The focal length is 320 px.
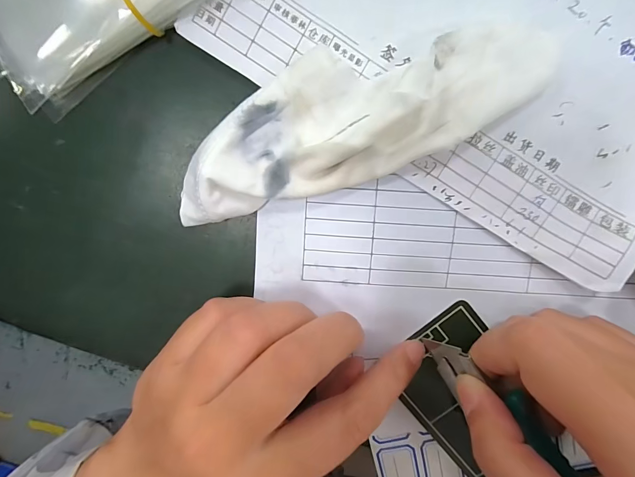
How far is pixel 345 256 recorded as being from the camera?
14.6cm

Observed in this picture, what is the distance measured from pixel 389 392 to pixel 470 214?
0.082m

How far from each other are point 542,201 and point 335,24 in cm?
11.3

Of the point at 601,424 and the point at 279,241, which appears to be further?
the point at 279,241

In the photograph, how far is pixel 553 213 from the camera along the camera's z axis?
0.140 m

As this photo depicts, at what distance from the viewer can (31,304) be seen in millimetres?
148

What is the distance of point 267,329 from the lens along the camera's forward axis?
11.0cm

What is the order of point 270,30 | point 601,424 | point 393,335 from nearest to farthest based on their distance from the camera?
point 601,424
point 270,30
point 393,335

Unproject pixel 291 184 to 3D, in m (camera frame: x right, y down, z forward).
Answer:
(-0.011, -0.022, 0.131)

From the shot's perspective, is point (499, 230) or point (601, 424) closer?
point (601, 424)

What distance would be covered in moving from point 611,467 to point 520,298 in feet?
0.221

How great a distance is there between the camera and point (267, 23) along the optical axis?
0.127 meters

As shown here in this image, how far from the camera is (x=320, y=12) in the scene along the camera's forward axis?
0.419 ft

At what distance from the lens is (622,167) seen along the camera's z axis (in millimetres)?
136

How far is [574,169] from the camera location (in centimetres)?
13.7

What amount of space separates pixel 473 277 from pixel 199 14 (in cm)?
15.8

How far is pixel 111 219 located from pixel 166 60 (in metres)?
0.072

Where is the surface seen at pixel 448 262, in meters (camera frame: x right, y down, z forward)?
(0.059, 0.011, 0.146)

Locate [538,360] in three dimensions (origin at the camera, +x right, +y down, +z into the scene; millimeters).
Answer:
(72, 40, 106)

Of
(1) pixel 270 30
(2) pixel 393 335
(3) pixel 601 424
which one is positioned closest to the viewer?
(3) pixel 601 424

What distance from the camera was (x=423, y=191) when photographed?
139 millimetres

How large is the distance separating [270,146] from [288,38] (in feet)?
0.141

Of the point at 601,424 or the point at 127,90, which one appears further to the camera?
the point at 127,90
